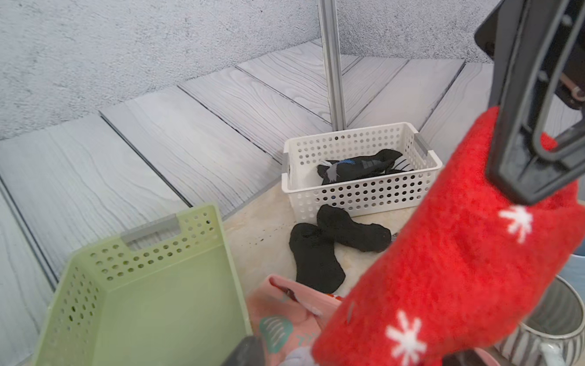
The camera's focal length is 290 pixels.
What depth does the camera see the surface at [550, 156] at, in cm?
roughly 6.6 cm
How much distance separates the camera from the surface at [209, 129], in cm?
roughly 61.9 cm
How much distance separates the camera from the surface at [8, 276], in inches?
roughly 18.2 in
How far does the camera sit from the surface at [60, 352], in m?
roughly 0.402 m
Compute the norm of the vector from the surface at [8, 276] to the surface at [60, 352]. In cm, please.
roughly 13.7 cm
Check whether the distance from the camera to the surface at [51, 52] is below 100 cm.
yes
